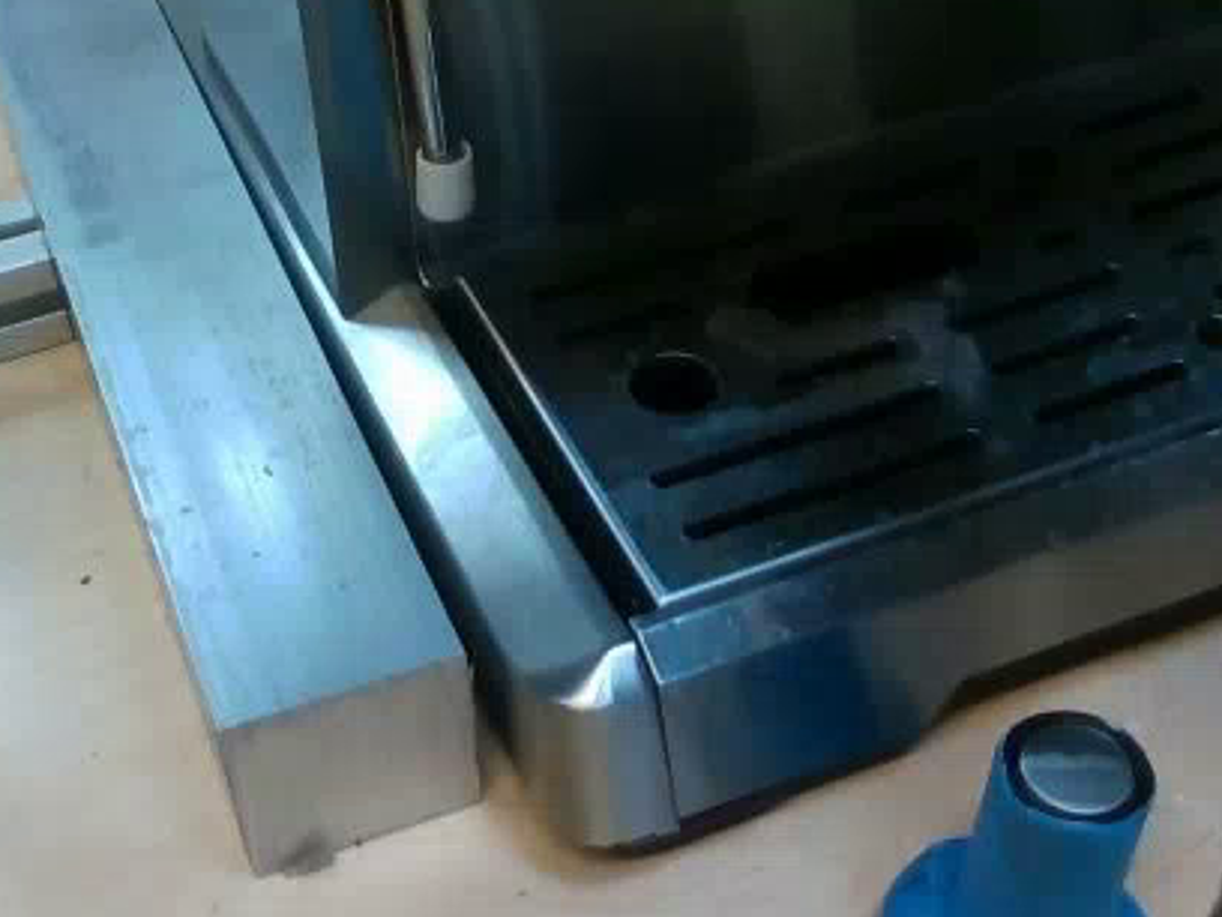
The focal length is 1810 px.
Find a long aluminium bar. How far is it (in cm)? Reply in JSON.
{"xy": [208, 427], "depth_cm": 40.3}
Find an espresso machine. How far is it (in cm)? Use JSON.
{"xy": [867, 220], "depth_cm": 42.5}
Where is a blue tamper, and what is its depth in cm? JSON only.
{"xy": [1031, 906], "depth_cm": 31.5}
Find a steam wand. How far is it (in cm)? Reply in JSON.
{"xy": [423, 40], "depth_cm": 37.3}
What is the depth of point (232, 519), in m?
0.383
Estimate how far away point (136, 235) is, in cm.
45.3
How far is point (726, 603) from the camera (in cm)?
35.1
